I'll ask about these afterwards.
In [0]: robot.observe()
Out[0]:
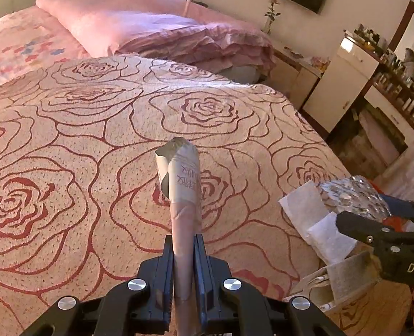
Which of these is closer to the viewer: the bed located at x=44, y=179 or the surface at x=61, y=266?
surface at x=61, y=266
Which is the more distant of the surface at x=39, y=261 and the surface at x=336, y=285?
surface at x=336, y=285
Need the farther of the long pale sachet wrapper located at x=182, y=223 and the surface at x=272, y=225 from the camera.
surface at x=272, y=225
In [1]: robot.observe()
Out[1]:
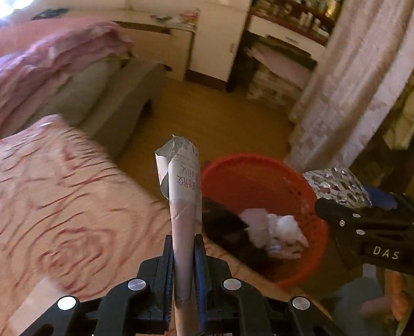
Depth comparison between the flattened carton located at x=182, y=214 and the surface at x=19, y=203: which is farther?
surface at x=19, y=203
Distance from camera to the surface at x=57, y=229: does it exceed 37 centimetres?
no
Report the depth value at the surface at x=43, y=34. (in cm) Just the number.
60.8
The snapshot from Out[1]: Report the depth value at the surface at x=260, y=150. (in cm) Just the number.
120.1
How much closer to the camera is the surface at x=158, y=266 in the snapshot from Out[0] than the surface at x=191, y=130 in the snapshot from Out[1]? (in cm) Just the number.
109.4
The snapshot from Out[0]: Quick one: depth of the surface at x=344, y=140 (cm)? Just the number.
152.7
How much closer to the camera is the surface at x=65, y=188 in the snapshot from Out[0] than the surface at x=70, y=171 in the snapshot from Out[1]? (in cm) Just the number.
6.2
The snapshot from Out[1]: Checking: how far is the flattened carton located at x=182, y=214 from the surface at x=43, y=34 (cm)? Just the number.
100.7
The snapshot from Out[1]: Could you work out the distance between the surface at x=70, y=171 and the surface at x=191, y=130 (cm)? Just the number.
99.6
